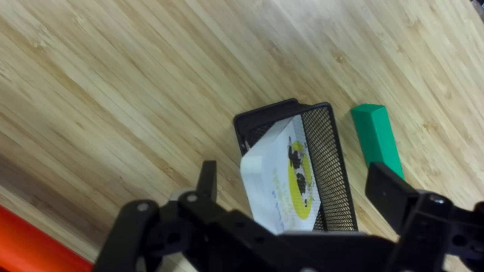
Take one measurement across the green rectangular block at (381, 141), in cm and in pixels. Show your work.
Actual span ≈ 3.0 cm
Edge pixels: (361, 147), (393, 138)
Span in pixels = √((393 - 361)² + (147 - 138)²) = 33 px
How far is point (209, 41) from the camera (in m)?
0.215
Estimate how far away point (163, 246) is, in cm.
11.2
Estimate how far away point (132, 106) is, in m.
0.211
